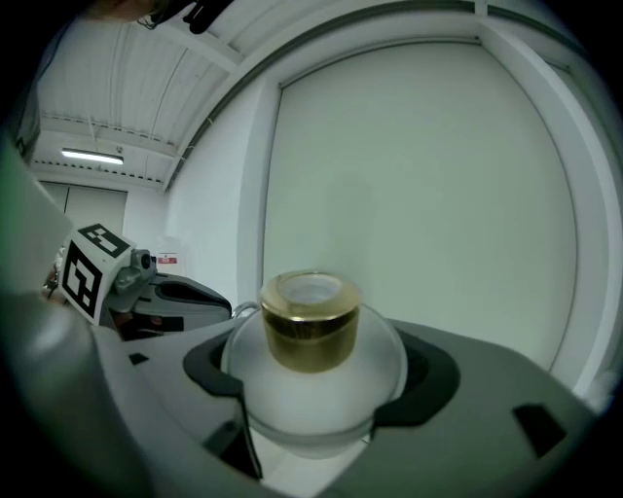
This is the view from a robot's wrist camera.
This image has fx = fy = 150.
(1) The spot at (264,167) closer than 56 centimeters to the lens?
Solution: No.
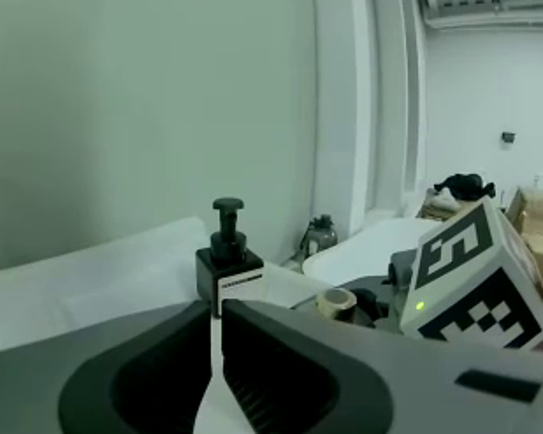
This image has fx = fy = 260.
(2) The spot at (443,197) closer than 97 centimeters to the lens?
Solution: No.
